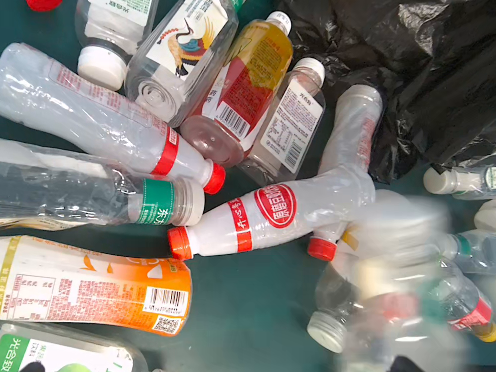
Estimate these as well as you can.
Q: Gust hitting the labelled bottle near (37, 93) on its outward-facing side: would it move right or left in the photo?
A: Right.
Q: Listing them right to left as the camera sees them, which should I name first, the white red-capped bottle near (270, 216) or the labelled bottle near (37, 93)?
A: The white red-capped bottle.
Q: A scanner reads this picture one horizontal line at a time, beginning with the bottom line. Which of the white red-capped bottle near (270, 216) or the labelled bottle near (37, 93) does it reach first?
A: The white red-capped bottle.
